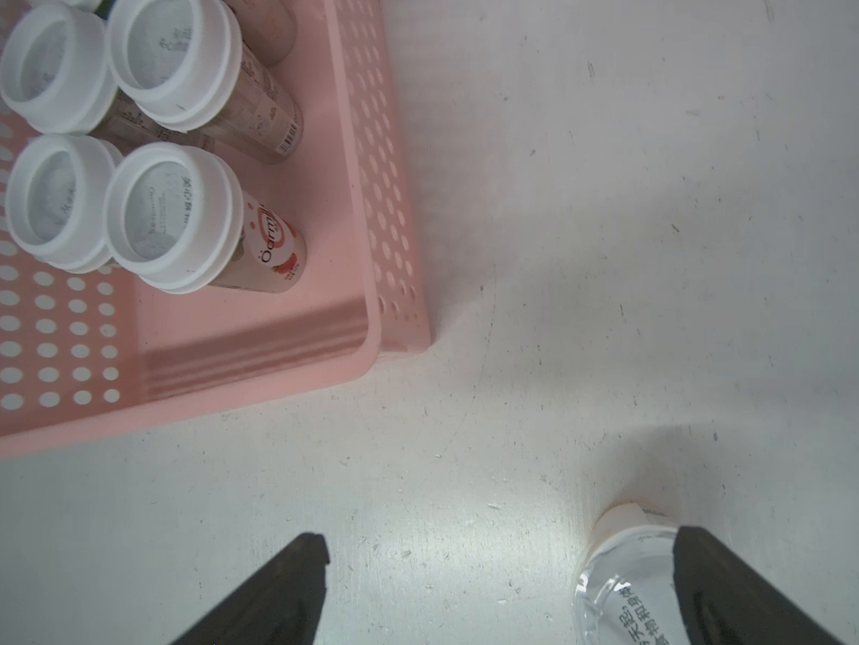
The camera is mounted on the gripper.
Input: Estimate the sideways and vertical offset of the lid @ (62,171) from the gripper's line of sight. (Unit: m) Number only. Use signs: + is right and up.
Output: (-0.240, +0.075)
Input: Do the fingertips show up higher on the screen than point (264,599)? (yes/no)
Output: Yes.
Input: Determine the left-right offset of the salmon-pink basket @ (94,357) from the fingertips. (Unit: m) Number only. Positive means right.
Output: -0.272
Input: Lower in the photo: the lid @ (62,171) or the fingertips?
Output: The fingertips.
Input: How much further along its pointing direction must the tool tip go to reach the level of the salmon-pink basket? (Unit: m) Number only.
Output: 0.155
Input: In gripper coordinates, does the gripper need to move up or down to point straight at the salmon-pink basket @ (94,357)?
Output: down
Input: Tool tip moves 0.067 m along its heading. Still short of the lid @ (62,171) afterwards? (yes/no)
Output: Yes.
